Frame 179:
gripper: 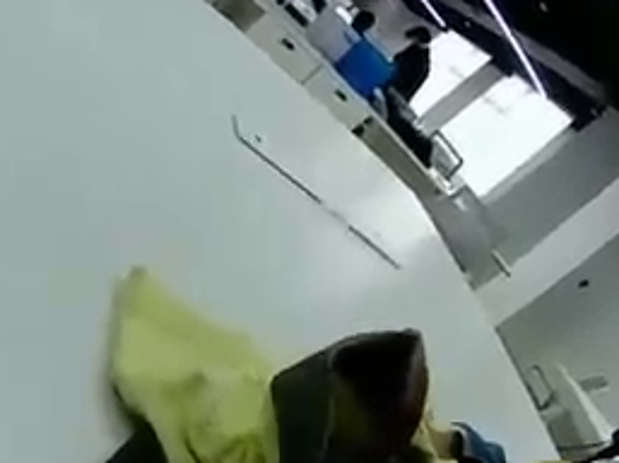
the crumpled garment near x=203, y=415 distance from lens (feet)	0.6
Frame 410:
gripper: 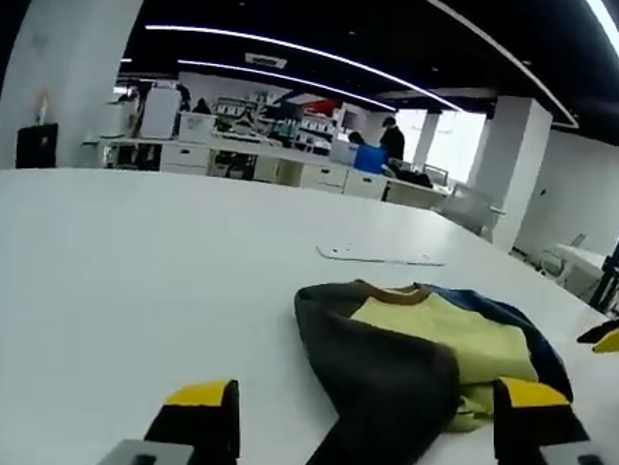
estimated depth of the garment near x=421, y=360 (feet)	0.7
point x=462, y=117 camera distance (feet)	17.2
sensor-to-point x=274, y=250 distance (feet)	1.7
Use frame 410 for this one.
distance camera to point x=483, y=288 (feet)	1.7
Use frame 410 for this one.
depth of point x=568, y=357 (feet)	1.0
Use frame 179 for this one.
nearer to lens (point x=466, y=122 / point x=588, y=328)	point x=588, y=328
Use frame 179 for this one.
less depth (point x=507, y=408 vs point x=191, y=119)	point x=191, y=119
